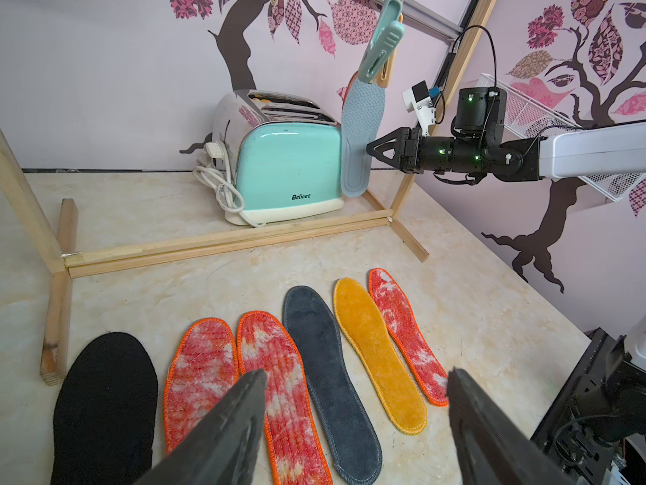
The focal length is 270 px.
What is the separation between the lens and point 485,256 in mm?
705

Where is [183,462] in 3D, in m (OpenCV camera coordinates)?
(-0.031, 0.047, 0.068)

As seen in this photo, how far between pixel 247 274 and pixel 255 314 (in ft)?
0.256

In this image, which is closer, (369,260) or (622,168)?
(622,168)

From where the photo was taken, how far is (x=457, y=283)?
0.590 m

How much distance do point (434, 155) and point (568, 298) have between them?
0.600 metres

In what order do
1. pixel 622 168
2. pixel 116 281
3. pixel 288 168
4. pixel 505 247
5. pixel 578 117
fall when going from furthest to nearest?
1. pixel 505 247
2. pixel 578 117
3. pixel 288 168
4. pixel 116 281
5. pixel 622 168

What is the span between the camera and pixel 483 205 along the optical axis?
81.8 cm

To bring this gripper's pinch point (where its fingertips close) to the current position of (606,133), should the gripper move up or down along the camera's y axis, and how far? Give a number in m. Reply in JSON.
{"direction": "up", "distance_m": 0.173}

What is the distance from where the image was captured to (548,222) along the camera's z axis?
0.677 m

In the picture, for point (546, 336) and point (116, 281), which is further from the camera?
point (546, 336)

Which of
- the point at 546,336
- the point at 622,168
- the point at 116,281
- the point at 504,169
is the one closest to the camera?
the point at 622,168

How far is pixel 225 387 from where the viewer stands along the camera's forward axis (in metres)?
0.334

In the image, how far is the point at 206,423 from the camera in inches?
3.07

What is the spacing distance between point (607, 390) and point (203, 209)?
71.4 cm

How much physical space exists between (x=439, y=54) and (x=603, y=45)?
407 mm

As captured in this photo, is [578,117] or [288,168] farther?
[578,117]

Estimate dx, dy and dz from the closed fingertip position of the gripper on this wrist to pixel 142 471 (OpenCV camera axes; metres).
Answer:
(-0.172, 0.147, 0.176)

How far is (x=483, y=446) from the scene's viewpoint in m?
0.070

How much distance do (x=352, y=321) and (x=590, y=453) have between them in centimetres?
37.9

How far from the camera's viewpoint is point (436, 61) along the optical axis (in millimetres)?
817

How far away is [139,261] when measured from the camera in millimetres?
416

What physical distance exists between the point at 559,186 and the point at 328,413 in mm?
758

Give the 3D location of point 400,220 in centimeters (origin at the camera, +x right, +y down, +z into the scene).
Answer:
(21.5, -5.6, 71.7)

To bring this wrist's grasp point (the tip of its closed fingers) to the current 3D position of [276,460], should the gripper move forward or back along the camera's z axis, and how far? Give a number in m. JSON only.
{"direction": "forward", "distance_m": 0.202}

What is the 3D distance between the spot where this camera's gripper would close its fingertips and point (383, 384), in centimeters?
32.9

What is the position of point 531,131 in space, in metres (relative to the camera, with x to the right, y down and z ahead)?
(0.570, -0.283, 0.671)
